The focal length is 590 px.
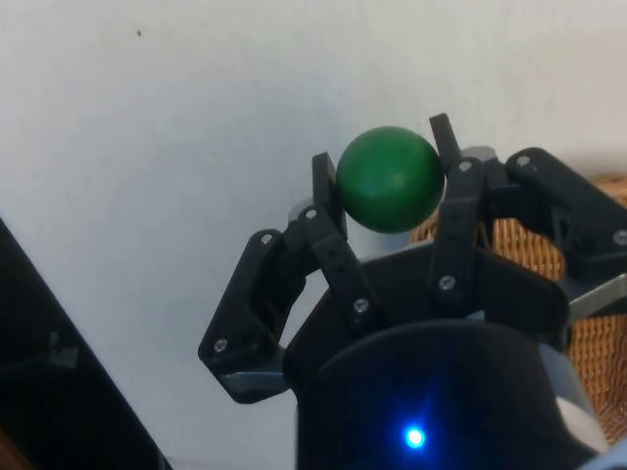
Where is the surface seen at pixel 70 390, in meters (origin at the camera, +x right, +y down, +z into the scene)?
(-0.703, 0.415, 1.722)

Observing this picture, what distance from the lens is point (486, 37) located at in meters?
0.364

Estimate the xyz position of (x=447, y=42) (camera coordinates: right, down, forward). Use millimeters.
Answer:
(81, -124, 367)

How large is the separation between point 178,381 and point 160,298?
10.1 centimetres

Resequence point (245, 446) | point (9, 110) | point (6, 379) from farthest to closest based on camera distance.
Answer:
point (6, 379) > point (245, 446) > point (9, 110)

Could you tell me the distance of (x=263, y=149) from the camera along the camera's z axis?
0.415 metres

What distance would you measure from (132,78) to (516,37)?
0.243 meters

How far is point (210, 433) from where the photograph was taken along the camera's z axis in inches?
23.69

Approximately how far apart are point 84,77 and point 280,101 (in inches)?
5.07

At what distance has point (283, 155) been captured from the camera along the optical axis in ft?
1.368

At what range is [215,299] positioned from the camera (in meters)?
0.498

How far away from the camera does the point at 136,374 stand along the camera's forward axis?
1.829ft

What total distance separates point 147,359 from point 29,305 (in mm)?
1162

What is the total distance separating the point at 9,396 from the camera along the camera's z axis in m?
1.751

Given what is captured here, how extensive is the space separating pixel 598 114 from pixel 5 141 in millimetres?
403

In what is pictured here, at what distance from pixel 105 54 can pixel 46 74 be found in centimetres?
4.5

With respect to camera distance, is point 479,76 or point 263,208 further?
point 263,208

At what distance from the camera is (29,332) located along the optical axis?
1606 mm

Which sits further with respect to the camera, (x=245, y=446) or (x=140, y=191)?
(x=245, y=446)

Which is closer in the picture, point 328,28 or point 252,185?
point 328,28

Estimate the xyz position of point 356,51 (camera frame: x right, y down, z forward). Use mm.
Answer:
(25, -121, 373)

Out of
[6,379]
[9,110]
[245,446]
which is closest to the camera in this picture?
[9,110]

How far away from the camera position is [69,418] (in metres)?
1.790
